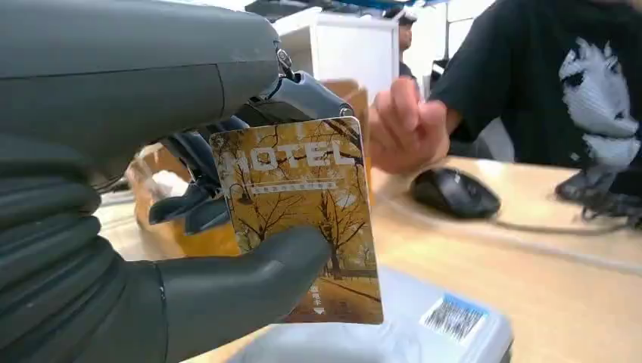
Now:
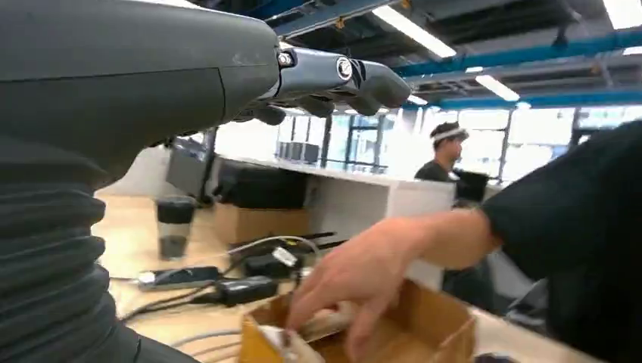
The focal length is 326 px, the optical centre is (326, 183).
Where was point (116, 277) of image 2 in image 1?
hidden
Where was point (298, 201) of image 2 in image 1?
hidden
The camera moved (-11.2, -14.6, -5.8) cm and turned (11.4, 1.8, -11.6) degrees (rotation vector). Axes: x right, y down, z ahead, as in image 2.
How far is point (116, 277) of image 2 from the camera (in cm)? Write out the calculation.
In image 1: hidden, so can't triangulate
Depth ≈ 64.8 cm
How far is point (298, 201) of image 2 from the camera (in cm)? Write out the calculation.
In image 1: hidden, so can't triangulate
Depth ≈ 97.6 cm
